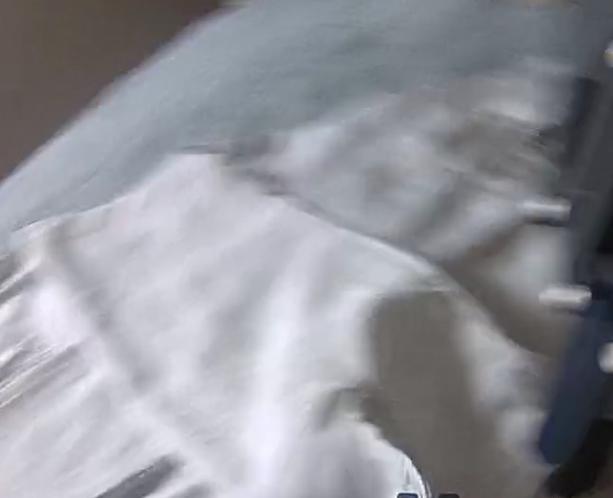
<question>Is the spot at pixel 327,295 less than 21 cm out from the lens?</question>
<answer>No</answer>
<question>From the camera, how far is the spot at pixel 232,125 (centimetres)? Tell me briefly.</question>
<answer>Maybe 63.6 cm.</answer>
<question>Is the spot at pixel 51,298 further away from the camera than the spot at pixel 540,430?</question>
<answer>Yes</answer>
<question>Is the spot at pixel 460,75 more in the foreground than the spot at pixel 180,99?</question>
<answer>Yes</answer>
<question>what is distance of the spot at pixel 524,300 to the camera
[centimetres] Tell me briefly.</question>
<answer>The spot at pixel 524,300 sits about 28.9 cm away.</answer>
